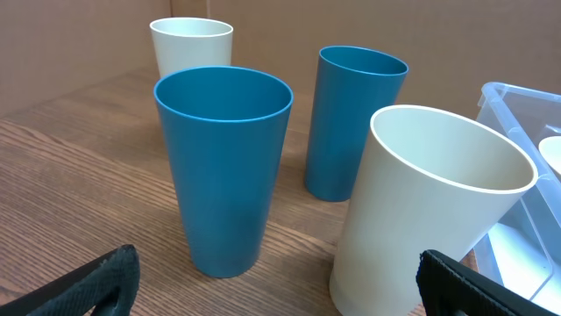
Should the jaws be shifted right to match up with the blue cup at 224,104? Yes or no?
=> No.
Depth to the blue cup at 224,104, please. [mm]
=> 236
